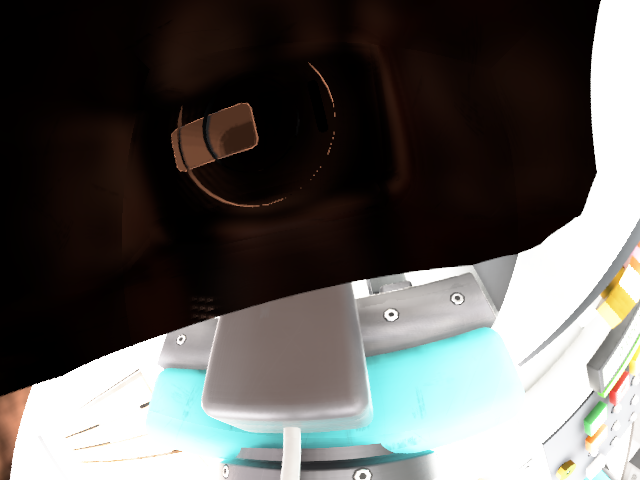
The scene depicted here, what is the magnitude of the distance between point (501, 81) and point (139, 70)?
0.057 metres

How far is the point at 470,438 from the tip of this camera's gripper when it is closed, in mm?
275

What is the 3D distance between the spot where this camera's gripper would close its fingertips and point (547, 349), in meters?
0.275

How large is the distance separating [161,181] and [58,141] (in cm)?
3.2

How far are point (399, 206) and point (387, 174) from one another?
0.58 inches

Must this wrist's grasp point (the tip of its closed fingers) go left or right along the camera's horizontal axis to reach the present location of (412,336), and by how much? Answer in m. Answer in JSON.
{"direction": "right", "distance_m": 0.027}

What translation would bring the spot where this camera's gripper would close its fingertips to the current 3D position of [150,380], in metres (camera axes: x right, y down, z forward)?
(-0.202, 0.184, 0.064)

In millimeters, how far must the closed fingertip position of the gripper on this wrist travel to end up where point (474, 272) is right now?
149

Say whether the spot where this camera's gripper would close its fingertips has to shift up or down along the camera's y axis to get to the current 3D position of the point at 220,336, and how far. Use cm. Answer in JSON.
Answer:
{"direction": "down", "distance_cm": 3.5}

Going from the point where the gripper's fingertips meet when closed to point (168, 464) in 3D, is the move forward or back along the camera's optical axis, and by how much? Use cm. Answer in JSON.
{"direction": "forward", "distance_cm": 48.5}

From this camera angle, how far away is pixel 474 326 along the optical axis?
57mm

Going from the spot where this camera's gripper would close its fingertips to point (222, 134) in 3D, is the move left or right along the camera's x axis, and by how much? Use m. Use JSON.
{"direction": "left", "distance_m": 0.021}

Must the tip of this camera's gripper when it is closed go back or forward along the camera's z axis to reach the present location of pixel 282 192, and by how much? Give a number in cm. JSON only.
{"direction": "back", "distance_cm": 9.9}

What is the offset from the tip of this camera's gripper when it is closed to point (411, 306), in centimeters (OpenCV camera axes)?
(2.9, 3.4, -9.1)

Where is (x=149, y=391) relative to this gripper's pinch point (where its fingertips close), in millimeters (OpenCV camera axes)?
(-642, 588, 520)

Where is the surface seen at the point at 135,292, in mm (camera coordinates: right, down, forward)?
(-28, 8, 30)

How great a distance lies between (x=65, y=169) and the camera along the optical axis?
1.22 inches

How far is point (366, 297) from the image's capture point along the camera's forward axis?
0.245 ft

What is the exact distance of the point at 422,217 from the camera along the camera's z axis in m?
0.034

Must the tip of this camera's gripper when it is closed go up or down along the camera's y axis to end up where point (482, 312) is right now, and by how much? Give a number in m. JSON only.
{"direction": "down", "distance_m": 0.035}
